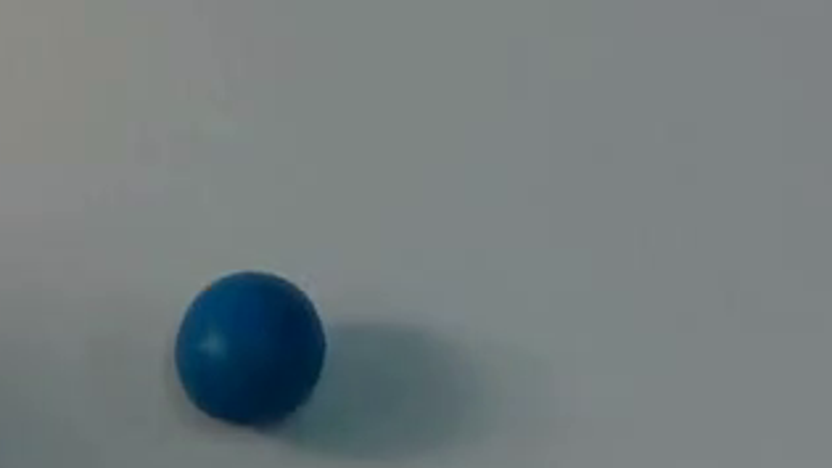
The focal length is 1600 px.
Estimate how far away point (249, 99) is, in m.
0.523
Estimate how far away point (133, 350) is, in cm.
48.5
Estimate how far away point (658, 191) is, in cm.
51.3
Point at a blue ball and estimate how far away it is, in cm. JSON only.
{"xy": [252, 345], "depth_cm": 44.3}
